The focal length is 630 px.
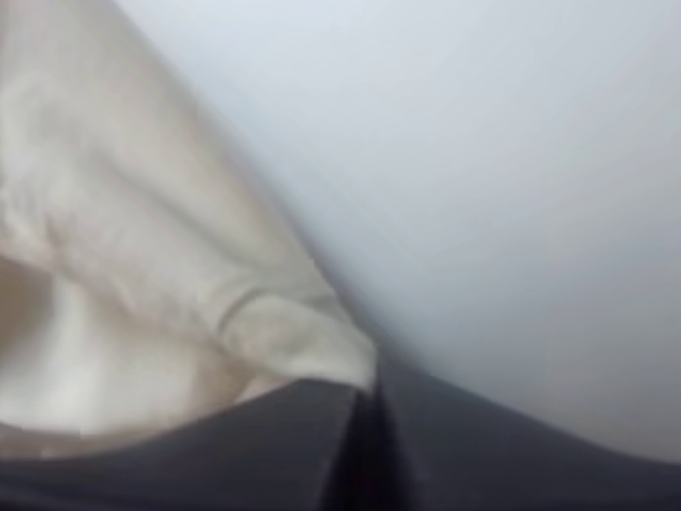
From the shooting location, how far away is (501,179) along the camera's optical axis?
22.49 inches

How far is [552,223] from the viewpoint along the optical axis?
0.547 meters

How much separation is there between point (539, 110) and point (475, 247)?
0.156 meters

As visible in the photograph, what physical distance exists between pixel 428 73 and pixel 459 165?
0.312 ft

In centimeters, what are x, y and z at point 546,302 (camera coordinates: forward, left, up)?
(57.7, -19.6, -4.6)

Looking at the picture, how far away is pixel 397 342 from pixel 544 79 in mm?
355

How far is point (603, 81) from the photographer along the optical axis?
1.552 ft

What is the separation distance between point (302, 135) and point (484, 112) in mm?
256

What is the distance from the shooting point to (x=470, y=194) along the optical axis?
0.600 meters

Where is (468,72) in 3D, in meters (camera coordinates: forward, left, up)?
(0.560, -0.119, 0.171)

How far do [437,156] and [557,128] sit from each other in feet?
0.448

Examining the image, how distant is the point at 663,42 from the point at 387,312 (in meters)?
0.428

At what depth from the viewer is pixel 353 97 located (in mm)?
668

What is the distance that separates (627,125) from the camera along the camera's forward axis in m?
0.471

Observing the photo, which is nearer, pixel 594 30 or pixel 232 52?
pixel 594 30

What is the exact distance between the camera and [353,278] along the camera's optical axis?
2.459 ft

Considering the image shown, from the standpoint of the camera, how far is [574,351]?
1.874 feet

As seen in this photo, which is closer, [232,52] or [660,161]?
[660,161]

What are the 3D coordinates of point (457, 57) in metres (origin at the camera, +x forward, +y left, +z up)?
(0.565, -0.110, 0.187)

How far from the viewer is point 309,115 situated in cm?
72.5
